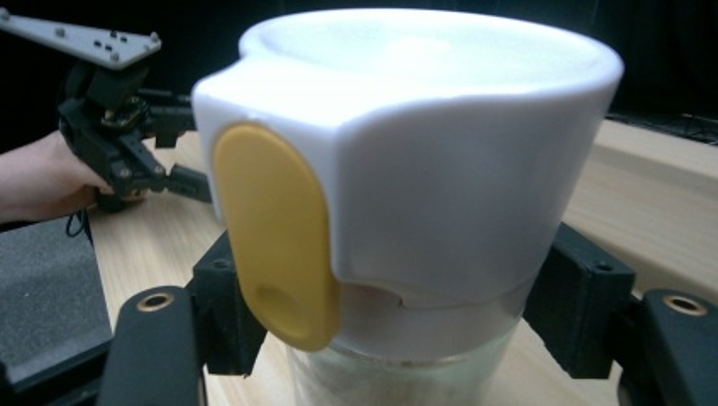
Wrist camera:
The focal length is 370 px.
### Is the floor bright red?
No, it's gray

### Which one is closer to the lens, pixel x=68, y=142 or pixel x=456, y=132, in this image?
Pixel x=456, y=132

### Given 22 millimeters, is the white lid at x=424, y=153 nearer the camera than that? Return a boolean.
False

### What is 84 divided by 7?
12

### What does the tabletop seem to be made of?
Light-colored wood

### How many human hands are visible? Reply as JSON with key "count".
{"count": 1}

